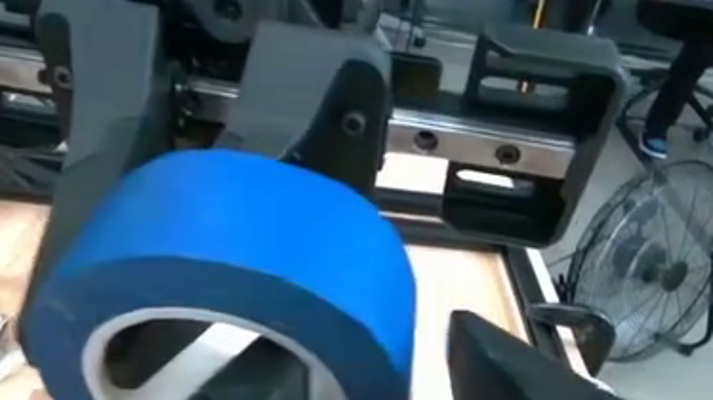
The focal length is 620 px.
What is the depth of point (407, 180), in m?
0.72
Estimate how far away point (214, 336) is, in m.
0.11
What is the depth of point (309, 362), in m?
0.09
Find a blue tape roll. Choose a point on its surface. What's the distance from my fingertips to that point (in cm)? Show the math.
Where the fingertips would meet: at (387, 334), depth ≈ 10.9 cm
Blue tape roll: at (233, 239), depth ≈ 8.2 cm
Ahead = object depth - fingertip depth = 8.2 - 10.9 = -2.7 cm
Right of the fingertips ≈ -2.3 cm
Down from the fingertips ≈ -1.7 cm
Total distance = √(ahead² + right² + down²) = √((-2.7)² + (-2.3)² + (-1.7)²) = 3.9 cm
